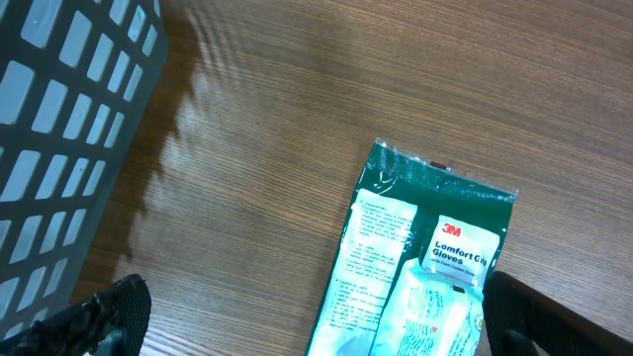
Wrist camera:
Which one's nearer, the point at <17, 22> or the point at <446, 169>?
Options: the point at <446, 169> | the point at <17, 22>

the point at <17, 22>

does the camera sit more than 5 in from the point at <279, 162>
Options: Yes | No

Yes

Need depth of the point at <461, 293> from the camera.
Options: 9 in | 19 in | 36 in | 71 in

9 in

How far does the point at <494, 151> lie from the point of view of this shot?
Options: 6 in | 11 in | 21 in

11 in

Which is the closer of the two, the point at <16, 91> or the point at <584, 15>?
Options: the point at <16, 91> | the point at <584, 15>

the point at <16, 91>

